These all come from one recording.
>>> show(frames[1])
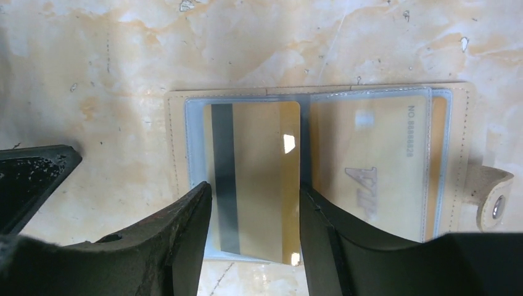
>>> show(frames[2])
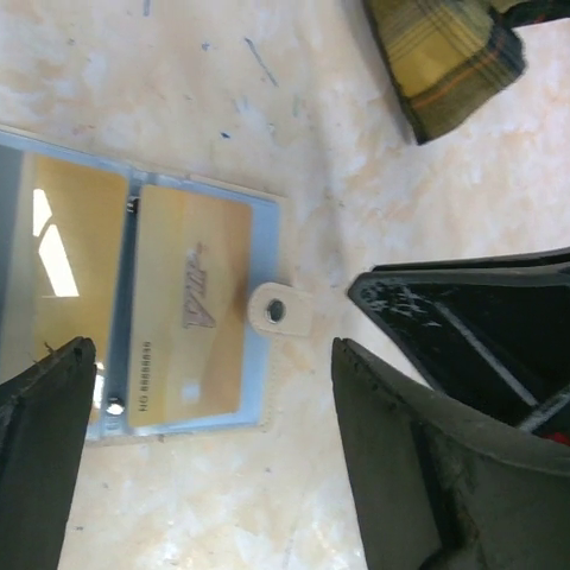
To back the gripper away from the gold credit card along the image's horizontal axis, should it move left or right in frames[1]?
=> left
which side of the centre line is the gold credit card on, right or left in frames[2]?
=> left
